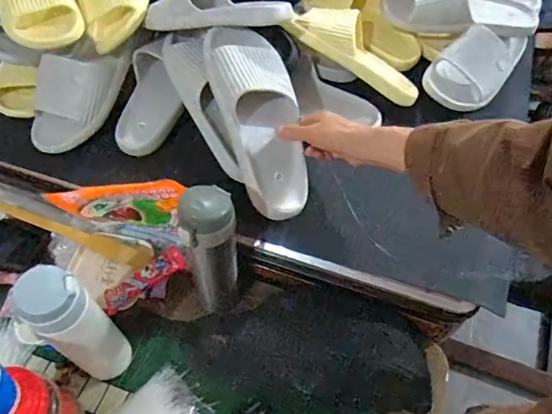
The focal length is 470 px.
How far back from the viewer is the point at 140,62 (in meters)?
0.732

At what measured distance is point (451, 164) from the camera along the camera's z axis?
1.417 ft

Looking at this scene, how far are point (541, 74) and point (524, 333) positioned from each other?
0.722 metres

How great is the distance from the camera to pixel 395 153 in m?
0.496

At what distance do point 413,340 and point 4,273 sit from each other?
619 millimetres

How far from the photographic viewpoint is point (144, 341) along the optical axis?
0.675m

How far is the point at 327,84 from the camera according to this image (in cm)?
79.4

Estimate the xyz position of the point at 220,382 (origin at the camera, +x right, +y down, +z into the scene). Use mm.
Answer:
(-73, 233, 619)

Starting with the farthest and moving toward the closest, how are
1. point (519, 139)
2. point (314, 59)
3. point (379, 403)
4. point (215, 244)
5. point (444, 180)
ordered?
1. point (314, 59)
2. point (379, 403)
3. point (215, 244)
4. point (444, 180)
5. point (519, 139)

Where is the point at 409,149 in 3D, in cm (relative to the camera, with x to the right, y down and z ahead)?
(13.7, -5.8, 47.6)

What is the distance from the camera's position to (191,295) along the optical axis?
2.290 ft

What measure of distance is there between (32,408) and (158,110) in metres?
0.428

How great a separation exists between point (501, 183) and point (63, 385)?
0.593 metres

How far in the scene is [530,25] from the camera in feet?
2.650

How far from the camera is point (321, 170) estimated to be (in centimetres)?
64.6

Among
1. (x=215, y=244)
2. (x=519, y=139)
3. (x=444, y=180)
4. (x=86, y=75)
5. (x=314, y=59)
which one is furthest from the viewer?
(x=314, y=59)

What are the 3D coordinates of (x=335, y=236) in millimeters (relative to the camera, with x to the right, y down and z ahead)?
(84, 42, 658)

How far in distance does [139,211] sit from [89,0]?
0.364 m

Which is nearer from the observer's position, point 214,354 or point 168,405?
point 168,405

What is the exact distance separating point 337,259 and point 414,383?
0.192m

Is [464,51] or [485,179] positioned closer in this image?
[485,179]

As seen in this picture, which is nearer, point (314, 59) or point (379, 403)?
point (379, 403)

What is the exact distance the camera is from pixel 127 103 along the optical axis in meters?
0.735
